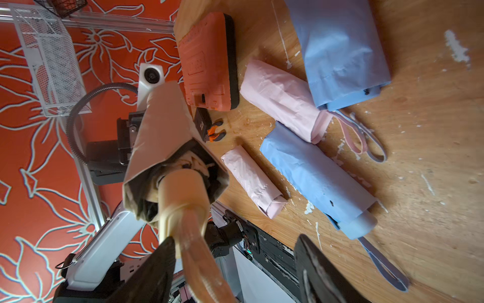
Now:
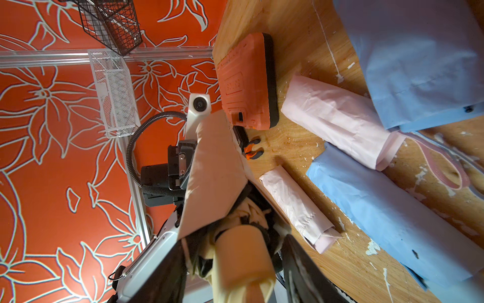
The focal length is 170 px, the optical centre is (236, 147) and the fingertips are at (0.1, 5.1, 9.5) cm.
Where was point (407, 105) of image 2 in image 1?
[330, 88]
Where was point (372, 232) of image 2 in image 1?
[306, 192]
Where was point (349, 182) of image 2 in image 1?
[291, 153]
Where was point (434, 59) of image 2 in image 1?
[347, 52]
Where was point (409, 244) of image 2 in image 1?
[328, 196]
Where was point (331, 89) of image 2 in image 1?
[281, 73]
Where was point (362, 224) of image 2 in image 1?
[300, 187]
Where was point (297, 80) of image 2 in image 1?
[254, 63]
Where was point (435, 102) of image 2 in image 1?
[346, 86]
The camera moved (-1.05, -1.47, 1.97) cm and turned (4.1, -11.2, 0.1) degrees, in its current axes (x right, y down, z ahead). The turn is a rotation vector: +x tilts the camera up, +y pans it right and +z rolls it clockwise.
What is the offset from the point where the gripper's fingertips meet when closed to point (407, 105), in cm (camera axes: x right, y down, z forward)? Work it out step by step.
Same point in image 1: (330, 88)
Lens distortion: small
With the camera's turn undone = (330, 88) rotated by (-4.1, 11.2, -0.1) degrees = (376, 94)
Disparity in x = 376 - 407 = -31 px
Pixels from centre = 376 - 236 = 140 px
Depth = (focal length * move right - pixels from centre * move ahead) / disparity = (170 * (-1.05) - 140 * 1.97) / (-31) = (-178.5 - 275.8) / (-31) = -454.3 / (-31) = 14.7 cm
Right of the camera ~ 14.9 cm
Down from the camera ~ -3.4 cm
Offset = (right, down, depth) - fingertips = (14.9, -3.4, 14.7) - (0.1, 5.1, 9.5) = (14.8, -8.5, 5.2) cm
Between the fingers? no
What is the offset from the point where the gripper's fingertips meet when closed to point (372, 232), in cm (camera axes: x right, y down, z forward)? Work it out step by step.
Same point in image 1: (306, 192)
Lens distortion: small, but non-square pixels can throw off triangulation
Estimated depth ~ 18.9 cm
Right of the camera ~ 15.2 cm
Down from the camera ~ 8.8 cm
Offset = (right, down, depth) - fingertips = (15.2, 8.8, 18.9) - (0.1, 5.1, 9.5) = (15.1, 3.7, 9.4) cm
Between the fingers? no
